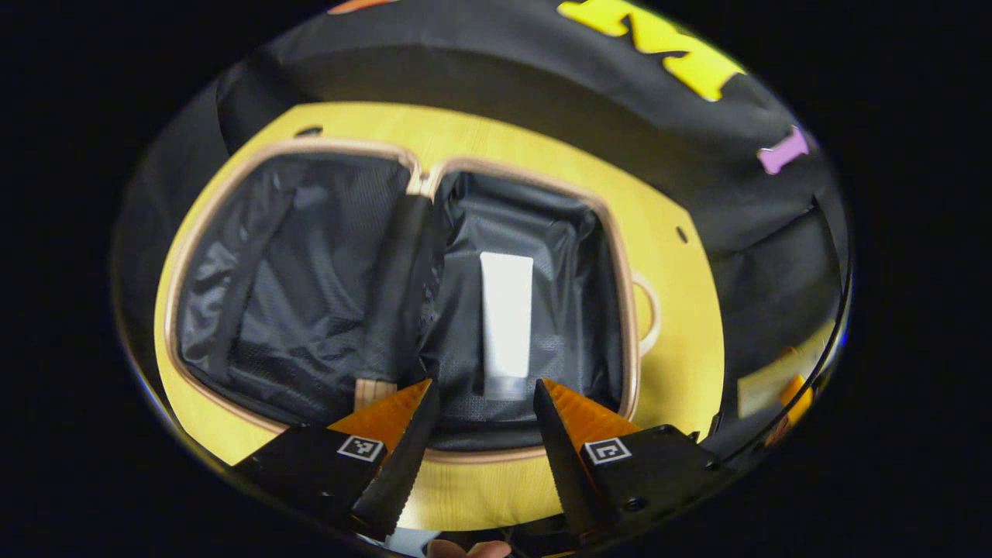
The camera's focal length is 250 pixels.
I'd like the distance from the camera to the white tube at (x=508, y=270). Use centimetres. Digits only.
24.5

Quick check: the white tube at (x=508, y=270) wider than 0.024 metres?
Yes.

